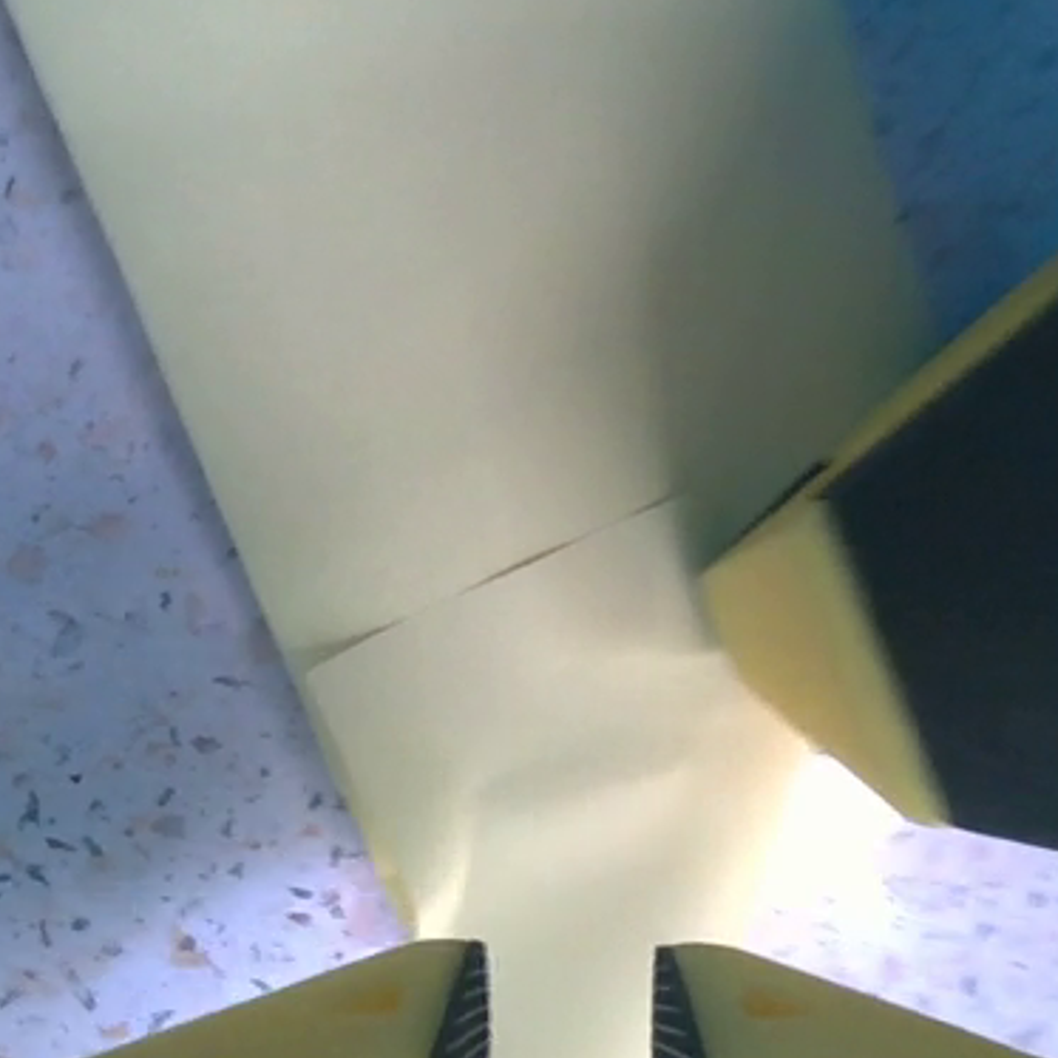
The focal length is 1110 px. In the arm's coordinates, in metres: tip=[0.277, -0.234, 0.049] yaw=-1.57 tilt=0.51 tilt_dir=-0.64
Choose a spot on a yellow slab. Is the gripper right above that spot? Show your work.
Yellow slab: at (571, 772)
Where the gripper would land: (457, 840)
Error right in the image: about 0.015 m
Error up in the image: about 0.007 m
Image right, in the arm's axes = (cos(yaw), sin(yaw)) = (cos(-1.57), sin(-1.57)) = (0.001, -1.000)
Image up, in the arm's axes = (-sin(yaw), cos(yaw)) = (1.000, 0.001)
Move = error right * image right + error up * image up = 0.015 * (0.001, -1.000) + 0.007 * (1.000, 0.001) = (0.007, -0.015) m
New position = tip + move = (0.277, -0.234) + (0.007, -0.015) = (0.284, -0.249) m
Distance to move = sqrt(0.007^2 + (-0.015)^2) = 0.017 m
Lined up (within 0.02 m)? 0.017 < 0.02, so yes
